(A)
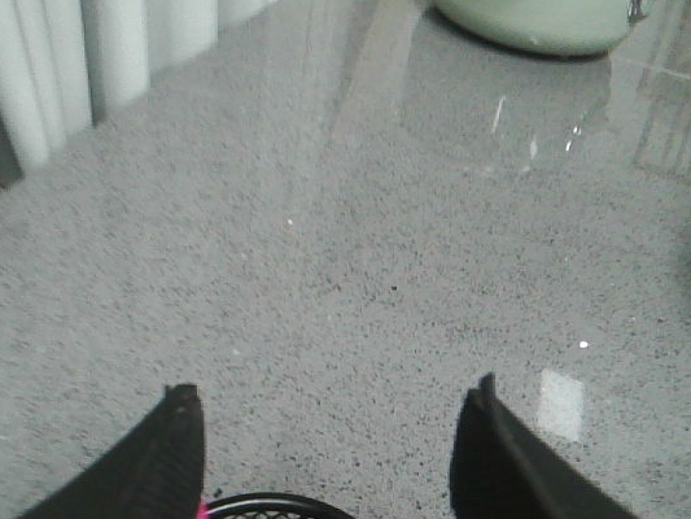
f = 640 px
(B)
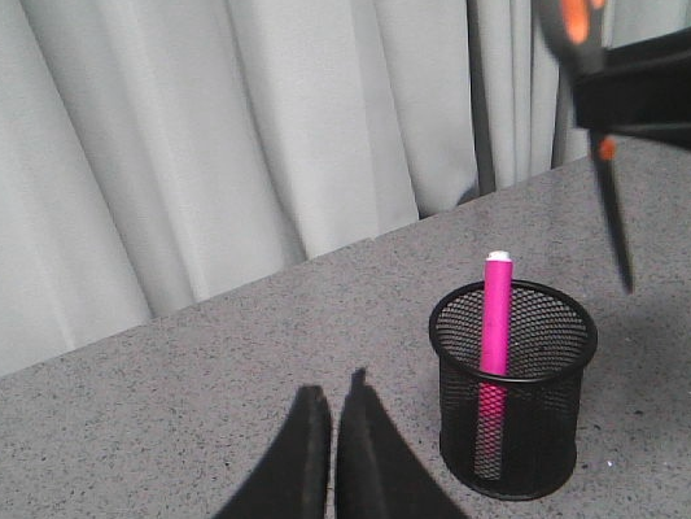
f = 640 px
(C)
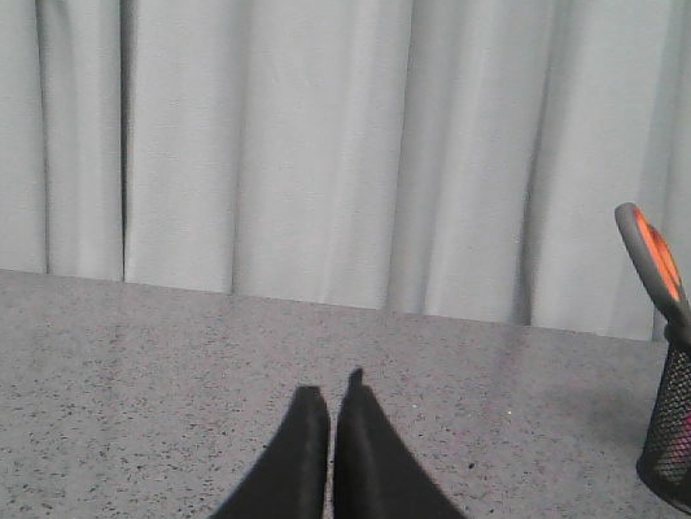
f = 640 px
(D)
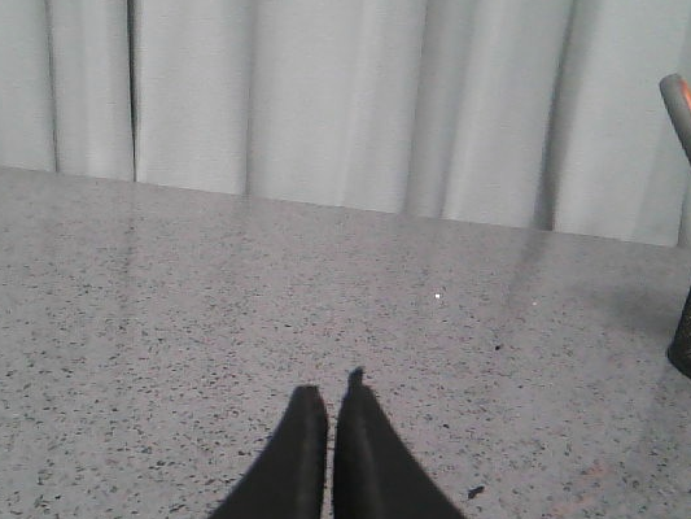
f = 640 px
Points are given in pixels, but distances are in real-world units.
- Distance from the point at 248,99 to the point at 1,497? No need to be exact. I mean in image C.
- 41 cm.
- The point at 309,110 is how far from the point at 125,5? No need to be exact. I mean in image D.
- 18 cm.
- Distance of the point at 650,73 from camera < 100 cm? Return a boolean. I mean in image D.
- True
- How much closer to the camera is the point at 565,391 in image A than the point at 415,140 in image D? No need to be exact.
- 27 cm.
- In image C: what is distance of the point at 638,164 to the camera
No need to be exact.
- 62 cm.
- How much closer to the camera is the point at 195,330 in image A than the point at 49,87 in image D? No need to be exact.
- 23 cm.
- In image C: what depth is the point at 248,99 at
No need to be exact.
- 61 cm.
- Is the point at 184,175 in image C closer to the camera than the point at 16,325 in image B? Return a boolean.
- False
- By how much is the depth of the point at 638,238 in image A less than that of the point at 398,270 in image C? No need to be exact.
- 19 cm.
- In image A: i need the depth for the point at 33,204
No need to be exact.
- 40 cm.
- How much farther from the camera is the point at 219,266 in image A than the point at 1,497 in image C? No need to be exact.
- 7 cm.
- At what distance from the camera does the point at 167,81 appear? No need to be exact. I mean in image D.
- 57 cm.
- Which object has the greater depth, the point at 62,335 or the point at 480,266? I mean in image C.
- The point at 480,266.
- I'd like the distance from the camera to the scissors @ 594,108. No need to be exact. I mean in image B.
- 26 cm.
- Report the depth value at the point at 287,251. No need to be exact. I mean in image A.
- 41 cm.
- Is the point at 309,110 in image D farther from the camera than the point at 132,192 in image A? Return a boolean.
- True
